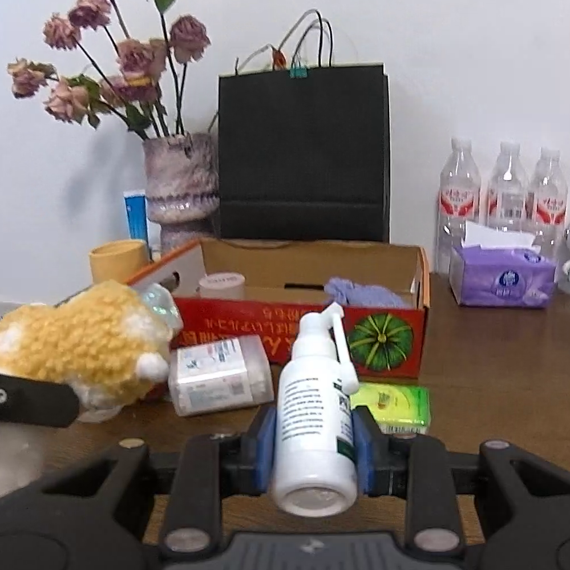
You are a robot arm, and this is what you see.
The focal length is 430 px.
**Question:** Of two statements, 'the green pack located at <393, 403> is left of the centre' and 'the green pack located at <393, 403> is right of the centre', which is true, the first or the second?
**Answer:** the second

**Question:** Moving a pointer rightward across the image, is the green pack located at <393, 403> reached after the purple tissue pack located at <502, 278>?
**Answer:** no

